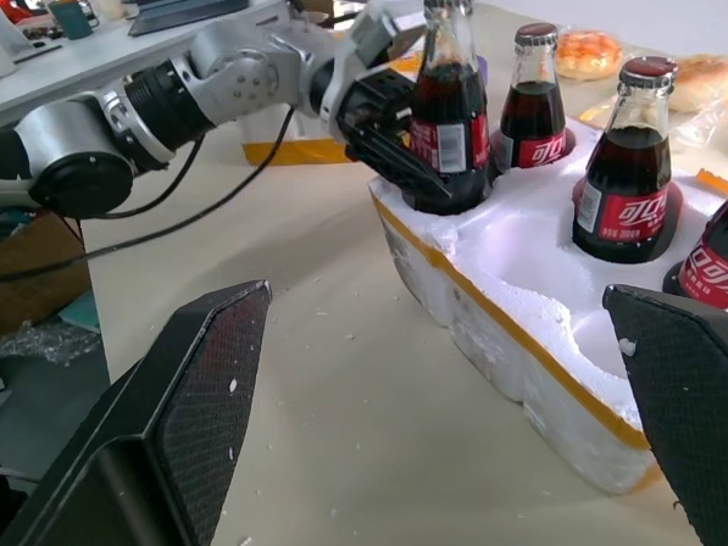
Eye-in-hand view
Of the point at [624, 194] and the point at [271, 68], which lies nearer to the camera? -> The nearer one is the point at [624, 194].
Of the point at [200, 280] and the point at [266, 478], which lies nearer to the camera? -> The nearer one is the point at [266, 478].
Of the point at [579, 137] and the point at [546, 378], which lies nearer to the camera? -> The nearer one is the point at [546, 378].
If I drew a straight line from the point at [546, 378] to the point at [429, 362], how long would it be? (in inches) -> About 4.6 inches, straight-line.
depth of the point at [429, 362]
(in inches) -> It's roughly 13.8 inches from the lens.
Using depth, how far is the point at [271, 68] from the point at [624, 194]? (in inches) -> I get 9.7 inches.
